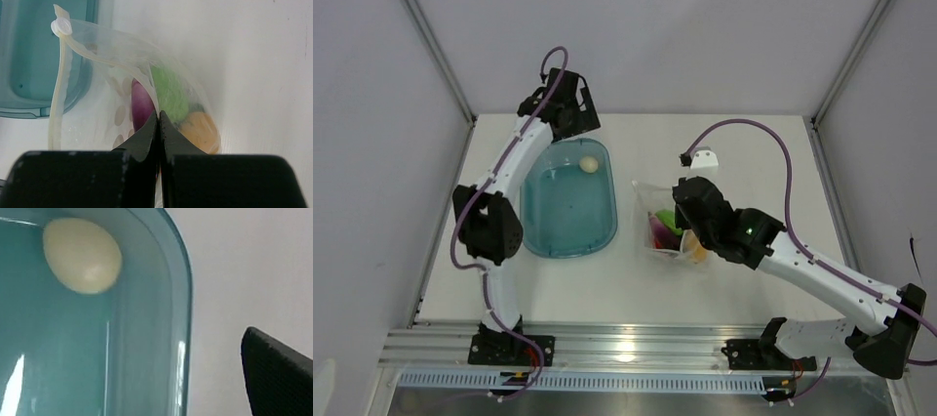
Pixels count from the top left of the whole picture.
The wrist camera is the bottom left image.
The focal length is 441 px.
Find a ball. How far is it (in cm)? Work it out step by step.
Position in the image: (82, 254)
Endpoints: (45, 255), (122, 255)
Size in pixels = 122 - 45 = 77 px
Real size ~ 5.4 cm
Depth = focal length * real size / size in pixels = 441 * 5.4 / 77 = 30.9 cm
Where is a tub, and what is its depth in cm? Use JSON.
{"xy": [183, 282], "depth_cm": 36.4}
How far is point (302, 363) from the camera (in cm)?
11.1
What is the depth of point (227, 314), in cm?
37.4
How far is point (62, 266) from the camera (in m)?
0.308
